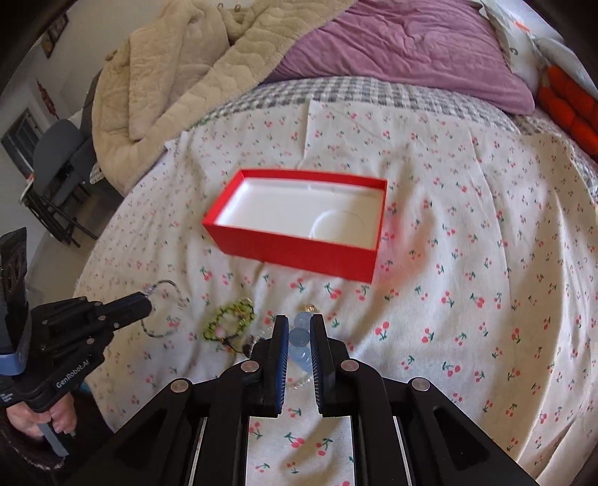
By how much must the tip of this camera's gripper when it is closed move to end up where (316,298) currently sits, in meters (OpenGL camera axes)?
(0.015, 0.002, -0.090)

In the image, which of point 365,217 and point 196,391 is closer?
point 196,391

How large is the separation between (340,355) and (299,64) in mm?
658

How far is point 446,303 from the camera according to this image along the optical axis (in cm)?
18.7

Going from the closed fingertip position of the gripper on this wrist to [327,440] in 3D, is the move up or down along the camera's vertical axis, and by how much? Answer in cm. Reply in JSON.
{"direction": "down", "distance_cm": 11.0}

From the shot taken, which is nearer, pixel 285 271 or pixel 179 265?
pixel 285 271

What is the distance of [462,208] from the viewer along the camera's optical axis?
226mm

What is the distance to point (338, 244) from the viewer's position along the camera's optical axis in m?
0.180

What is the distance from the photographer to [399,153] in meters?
0.287

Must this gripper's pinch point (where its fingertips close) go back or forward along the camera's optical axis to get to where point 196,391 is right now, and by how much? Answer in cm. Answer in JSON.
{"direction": "back", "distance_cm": 6.8}

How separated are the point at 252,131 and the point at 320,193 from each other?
0.244m

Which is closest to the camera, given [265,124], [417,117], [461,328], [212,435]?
[212,435]

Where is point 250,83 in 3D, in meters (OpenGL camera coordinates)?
(-0.128, 0.462, -0.452)

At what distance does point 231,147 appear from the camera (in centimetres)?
38.3

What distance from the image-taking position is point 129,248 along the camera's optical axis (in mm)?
344

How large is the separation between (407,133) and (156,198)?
49.4 cm

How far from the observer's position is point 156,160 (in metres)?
0.481

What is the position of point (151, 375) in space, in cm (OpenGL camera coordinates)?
(-17.4, -13.2, -20.6)

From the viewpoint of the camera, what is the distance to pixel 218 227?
221 millimetres

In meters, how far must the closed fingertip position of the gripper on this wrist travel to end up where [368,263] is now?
0.089

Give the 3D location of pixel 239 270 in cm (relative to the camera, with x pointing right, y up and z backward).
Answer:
(-6.8, -0.8, -25.4)

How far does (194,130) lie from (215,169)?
21.0 centimetres

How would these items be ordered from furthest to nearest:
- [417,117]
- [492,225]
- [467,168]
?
[417,117], [467,168], [492,225]

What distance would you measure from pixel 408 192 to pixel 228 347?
0.879ft

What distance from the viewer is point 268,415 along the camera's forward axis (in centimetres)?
5.9

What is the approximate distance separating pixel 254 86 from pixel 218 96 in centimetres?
9.7
